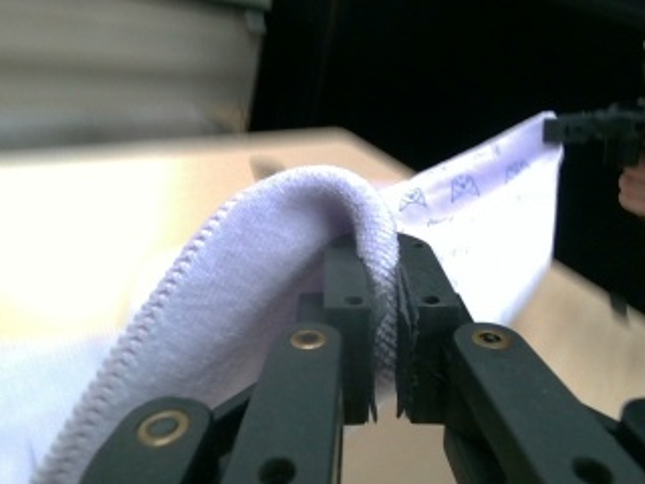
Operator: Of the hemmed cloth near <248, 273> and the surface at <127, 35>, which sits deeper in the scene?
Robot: surface at <127, 35>
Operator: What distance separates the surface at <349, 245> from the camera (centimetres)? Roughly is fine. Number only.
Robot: 11
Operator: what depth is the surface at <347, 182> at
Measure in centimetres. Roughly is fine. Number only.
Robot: 11
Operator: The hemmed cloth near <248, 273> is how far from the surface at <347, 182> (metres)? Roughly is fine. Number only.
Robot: 0.03
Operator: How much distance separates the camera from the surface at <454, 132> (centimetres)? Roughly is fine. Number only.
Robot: 115
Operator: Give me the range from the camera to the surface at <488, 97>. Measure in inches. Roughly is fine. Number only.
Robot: 42
